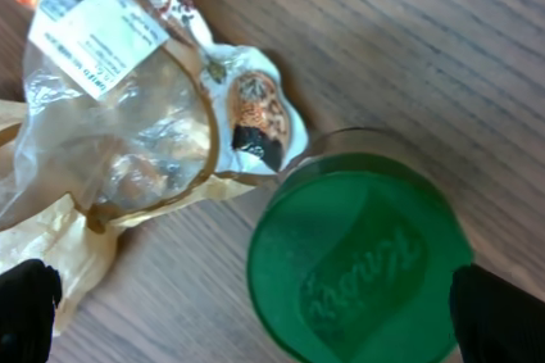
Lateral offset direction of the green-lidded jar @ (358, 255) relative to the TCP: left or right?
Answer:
Right
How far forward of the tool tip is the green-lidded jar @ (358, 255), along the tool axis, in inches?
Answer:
Roughly 0.8 in
